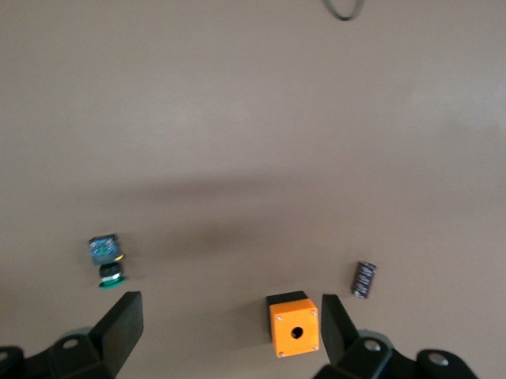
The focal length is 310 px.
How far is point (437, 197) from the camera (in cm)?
58.0
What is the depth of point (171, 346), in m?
0.529
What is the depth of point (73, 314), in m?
0.491
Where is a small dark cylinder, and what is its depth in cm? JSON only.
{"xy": [363, 279], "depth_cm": 55.3}
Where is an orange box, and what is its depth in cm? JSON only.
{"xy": [294, 324], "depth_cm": 49.5}
